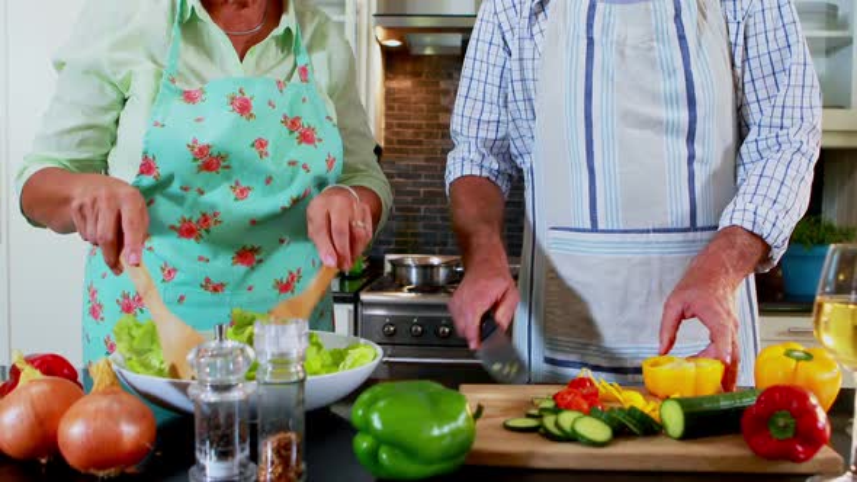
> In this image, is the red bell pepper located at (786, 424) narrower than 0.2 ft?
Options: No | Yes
No
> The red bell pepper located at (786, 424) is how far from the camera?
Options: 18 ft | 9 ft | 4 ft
4 ft
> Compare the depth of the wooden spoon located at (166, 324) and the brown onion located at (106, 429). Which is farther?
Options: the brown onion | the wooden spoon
the wooden spoon
